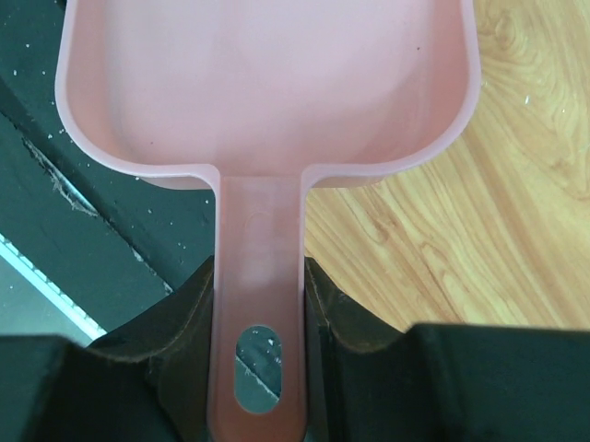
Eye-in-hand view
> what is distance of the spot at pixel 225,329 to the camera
110mm
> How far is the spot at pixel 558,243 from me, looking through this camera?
254mm
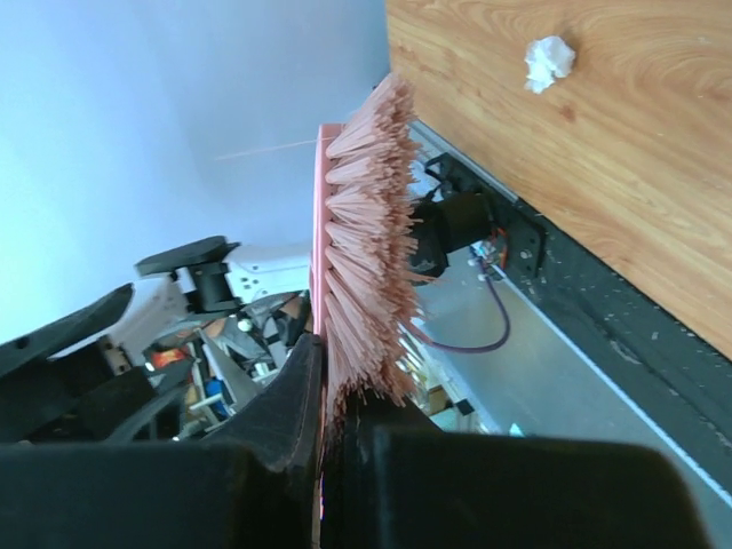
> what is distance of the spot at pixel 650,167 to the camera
366mm
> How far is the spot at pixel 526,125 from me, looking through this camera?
475mm
